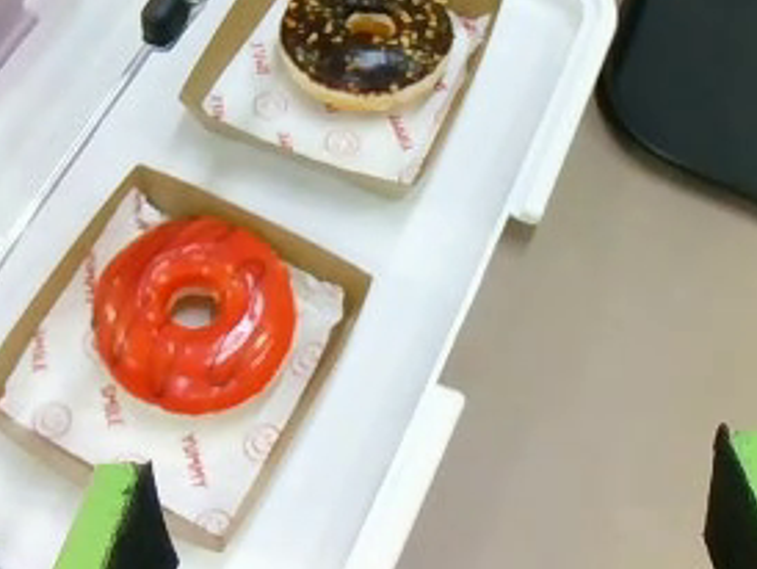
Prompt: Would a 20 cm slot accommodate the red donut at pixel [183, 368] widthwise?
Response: Yes

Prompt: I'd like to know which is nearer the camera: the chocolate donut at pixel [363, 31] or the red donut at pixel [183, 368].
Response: The red donut

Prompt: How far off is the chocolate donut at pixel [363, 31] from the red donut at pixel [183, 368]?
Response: About 21.0 cm

